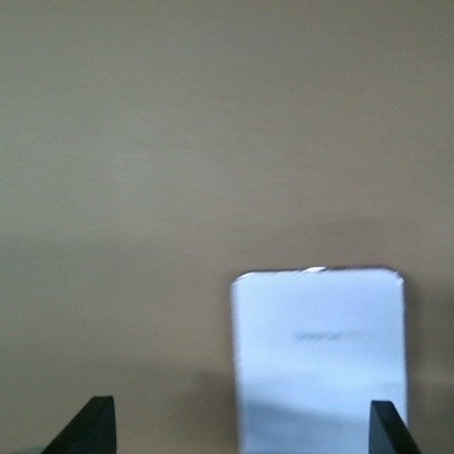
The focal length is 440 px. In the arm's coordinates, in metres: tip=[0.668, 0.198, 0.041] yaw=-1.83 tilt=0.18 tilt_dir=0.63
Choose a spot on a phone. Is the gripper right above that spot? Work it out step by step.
Phone: pixel (318, 364)
Where the gripper would land: (266, 375)
Error right in the image ≈ 0.025 m
Error up in the image ≈ 0.007 m
Image right, in the arm's axes = (cos(yaw), sin(yaw)) = (cos(-1.83), sin(-1.83)) = (-0.256, -0.967)
Image up, in the arm's axes = (-sin(yaw), cos(yaw)) = (0.967, -0.256)
Move = error right · image right + error up · image up = 0.025 · (-0.256, -0.967) + 0.007 · (0.967, -0.256) = (0.000, -0.026) m
Goal = tip + move = (0.668, 0.198) + (0.000, -0.026) = (0.668, 0.172) m
Distance to move = √(0.000² + (-0.026)²) = 0.026 m
Lined up (within 0.02 m)? 0.026 ≥ 0.02, so no
